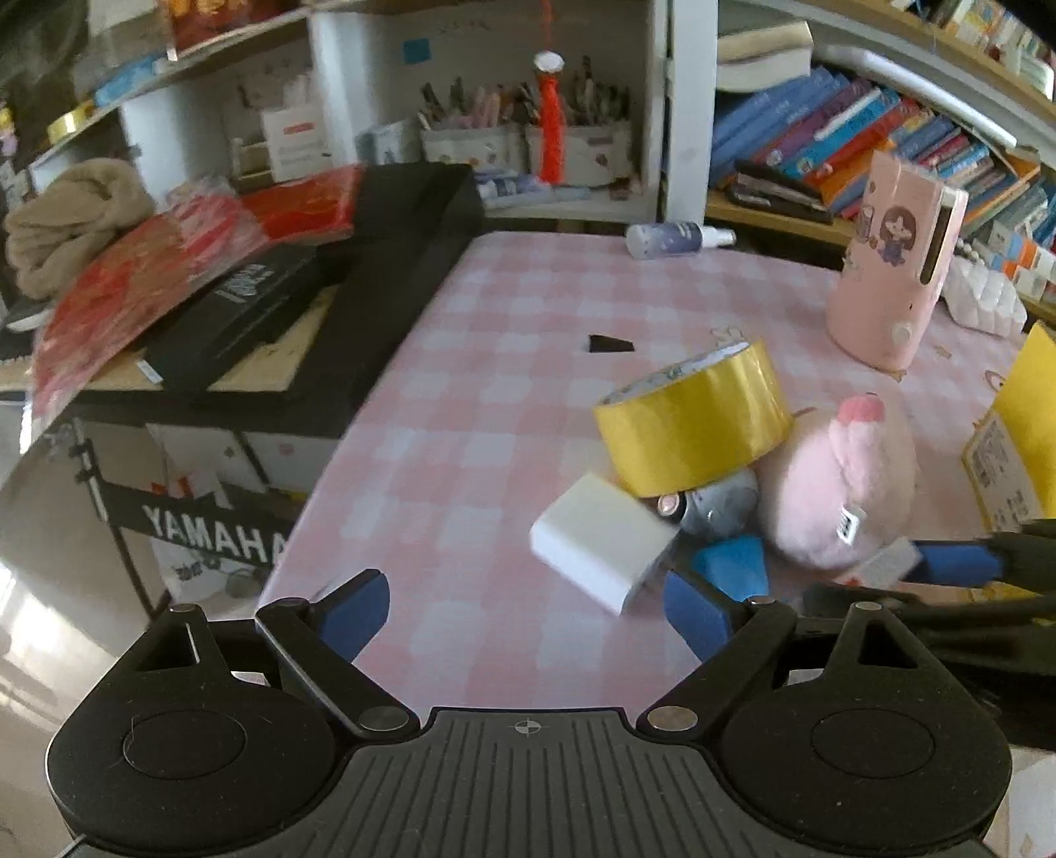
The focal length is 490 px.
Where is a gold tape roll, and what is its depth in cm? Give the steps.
Position in the image: (701, 418)
Opposite edges: (673, 365), (717, 480)
Apparent size = √((717 - 673)² + (480 - 365)²) = 123 px
True size ≈ 5.0 cm
Depth = focal length × true size / apparent size = 490 × 5.0 / 123 = 19.9 cm
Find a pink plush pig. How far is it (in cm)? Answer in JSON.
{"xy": [837, 487], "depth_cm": 16.4}
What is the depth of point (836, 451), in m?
0.17
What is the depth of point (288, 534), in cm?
70.6
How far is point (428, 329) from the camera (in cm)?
36.0
